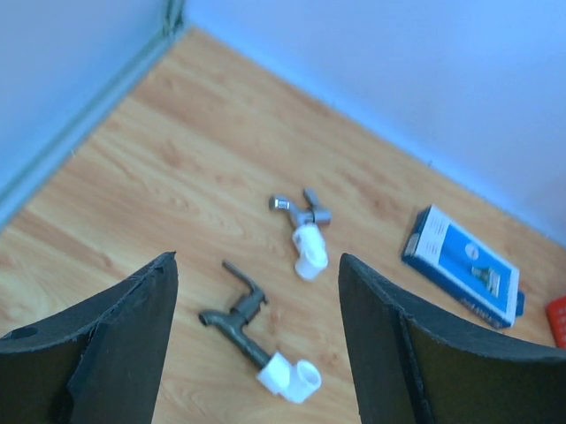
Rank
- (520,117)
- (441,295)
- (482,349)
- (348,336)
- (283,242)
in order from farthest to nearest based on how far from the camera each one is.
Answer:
(520,117) > (441,295) > (283,242) > (348,336) > (482,349)

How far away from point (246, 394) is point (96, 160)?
13.40 inches

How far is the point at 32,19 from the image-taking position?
367mm

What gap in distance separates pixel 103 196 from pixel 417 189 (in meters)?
0.528

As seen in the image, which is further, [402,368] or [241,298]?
[241,298]

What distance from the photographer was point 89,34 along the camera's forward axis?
1.554 ft

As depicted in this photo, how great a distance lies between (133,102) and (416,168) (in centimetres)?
50.9

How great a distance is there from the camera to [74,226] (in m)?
0.428

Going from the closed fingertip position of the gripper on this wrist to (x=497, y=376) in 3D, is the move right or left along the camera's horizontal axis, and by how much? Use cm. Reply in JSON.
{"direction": "right", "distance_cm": 3.9}

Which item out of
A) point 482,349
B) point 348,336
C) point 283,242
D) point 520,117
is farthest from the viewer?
point 520,117

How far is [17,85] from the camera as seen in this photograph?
1.278ft

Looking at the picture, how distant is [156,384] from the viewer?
0.383 feet

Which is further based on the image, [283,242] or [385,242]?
[385,242]

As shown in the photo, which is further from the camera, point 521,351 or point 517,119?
point 517,119

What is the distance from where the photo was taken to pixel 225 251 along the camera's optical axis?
493 mm

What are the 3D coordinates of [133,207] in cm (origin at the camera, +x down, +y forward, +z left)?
(-0.6, 46.9, 18.7)

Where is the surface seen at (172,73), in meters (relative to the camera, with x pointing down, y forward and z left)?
(-0.220, 0.600, 0.176)

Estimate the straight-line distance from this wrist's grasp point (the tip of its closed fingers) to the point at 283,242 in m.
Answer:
0.387

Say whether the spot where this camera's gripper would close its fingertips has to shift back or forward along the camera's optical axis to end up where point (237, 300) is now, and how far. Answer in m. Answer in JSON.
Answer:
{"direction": "forward", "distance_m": 0.312}

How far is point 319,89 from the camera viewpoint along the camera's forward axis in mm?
718

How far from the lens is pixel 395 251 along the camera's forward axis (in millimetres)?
614

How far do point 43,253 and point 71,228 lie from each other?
40 millimetres

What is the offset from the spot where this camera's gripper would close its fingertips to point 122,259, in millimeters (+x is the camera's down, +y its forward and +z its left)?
(36, 285, 177)

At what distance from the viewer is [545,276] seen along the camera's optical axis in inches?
28.95

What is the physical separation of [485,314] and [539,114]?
1.105 feet

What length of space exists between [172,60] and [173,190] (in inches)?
9.72

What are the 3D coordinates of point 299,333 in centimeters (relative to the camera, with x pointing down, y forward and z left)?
(15.3, 48.1, -2.0)
